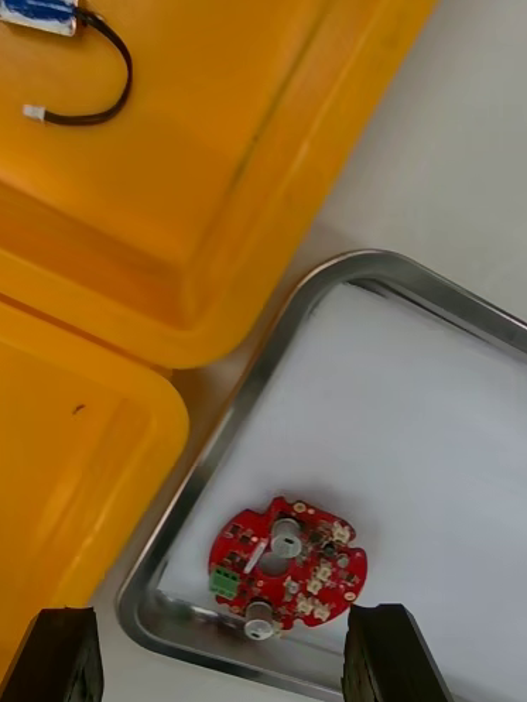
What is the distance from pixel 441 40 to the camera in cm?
23.6

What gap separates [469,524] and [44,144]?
0.31m

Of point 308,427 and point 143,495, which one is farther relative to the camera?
point 308,427

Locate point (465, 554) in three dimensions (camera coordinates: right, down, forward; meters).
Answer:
(0.124, 0.125, 0.345)

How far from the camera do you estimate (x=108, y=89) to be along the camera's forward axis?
22.3 cm

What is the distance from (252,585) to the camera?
326mm

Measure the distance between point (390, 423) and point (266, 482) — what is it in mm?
75

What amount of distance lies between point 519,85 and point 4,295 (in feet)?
0.75

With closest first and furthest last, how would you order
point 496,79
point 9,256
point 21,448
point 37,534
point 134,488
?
point 9,256, point 134,488, point 496,79, point 21,448, point 37,534

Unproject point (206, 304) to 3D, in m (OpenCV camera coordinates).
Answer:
(-0.021, -0.017, 0.200)

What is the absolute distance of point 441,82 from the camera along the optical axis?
0.24 m

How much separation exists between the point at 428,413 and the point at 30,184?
226 millimetres

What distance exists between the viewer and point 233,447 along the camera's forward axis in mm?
294

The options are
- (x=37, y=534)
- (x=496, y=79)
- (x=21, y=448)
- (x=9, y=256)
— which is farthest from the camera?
(x=37, y=534)

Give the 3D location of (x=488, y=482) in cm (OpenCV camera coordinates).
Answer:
(12.9, 7.6, 32.5)

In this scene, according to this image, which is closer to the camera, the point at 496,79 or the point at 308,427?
the point at 496,79

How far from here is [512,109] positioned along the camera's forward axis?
251 mm

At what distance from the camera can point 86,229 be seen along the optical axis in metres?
0.24

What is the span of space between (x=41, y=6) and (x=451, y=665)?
442 mm

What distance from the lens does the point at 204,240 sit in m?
0.25

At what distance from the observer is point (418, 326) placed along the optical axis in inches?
11.07

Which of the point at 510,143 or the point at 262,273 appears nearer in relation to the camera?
the point at 262,273

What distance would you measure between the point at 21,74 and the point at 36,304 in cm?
10.0
